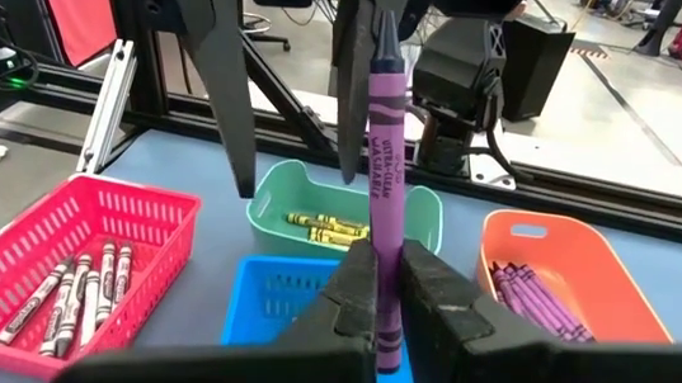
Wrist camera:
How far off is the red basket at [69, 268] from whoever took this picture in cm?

32.0

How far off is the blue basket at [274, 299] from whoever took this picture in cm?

30.0

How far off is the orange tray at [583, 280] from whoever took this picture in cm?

34.6

